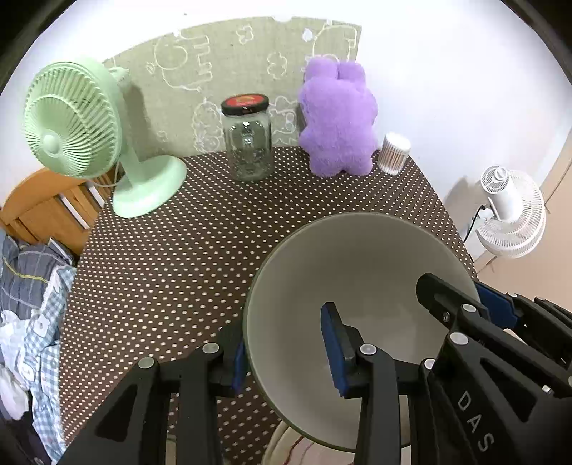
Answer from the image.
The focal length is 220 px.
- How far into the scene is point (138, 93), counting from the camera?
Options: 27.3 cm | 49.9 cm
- 27.3 cm
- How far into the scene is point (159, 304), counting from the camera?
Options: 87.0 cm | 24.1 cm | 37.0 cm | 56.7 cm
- 24.1 cm
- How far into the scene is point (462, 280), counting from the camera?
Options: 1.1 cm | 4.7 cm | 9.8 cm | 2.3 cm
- 9.8 cm
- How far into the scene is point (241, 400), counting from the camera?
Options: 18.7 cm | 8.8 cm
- 18.7 cm
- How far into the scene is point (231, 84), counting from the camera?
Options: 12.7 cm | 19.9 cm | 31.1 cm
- 31.1 cm
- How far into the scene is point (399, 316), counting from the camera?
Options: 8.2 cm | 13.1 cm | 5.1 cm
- 13.1 cm
